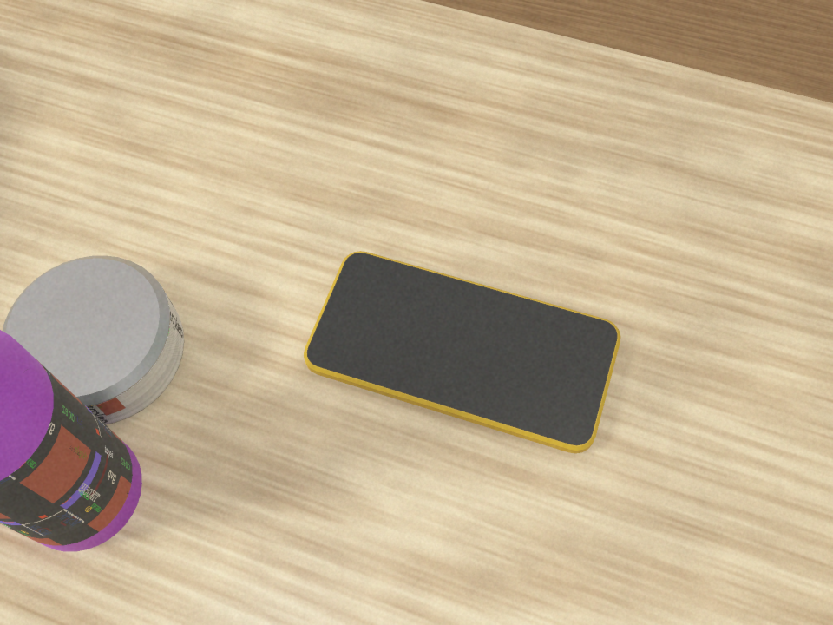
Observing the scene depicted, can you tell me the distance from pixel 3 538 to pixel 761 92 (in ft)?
1.611

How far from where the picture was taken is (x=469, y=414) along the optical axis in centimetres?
43.3

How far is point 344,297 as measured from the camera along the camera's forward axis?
465 millimetres

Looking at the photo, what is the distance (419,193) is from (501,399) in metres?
0.138

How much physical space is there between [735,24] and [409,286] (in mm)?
1396

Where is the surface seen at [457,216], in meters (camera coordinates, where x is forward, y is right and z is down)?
(0.496, 0.024, -0.055)

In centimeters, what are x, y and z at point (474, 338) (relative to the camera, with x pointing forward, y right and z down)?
(45.2, 3.0, 1.4)

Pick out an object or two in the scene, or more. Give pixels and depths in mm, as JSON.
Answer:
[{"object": "can", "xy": [101, 332], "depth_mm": 430}]

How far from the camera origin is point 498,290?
18.28 inches

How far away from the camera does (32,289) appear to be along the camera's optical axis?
44.2cm

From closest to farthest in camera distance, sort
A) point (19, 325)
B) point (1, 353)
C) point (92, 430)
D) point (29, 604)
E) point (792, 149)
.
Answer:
point (1, 353) → point (92, 430) → point (29, 604) → point (19, 325) → point (792, 149)

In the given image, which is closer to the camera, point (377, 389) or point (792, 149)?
point (377, 389)

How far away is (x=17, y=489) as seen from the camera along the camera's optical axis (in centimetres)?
33.3

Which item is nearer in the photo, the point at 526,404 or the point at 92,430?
the point at 92,430

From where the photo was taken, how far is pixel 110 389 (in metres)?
0.417

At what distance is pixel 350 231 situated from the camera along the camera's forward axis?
0.493m

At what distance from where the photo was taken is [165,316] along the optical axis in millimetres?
435

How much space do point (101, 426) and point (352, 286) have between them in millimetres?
148
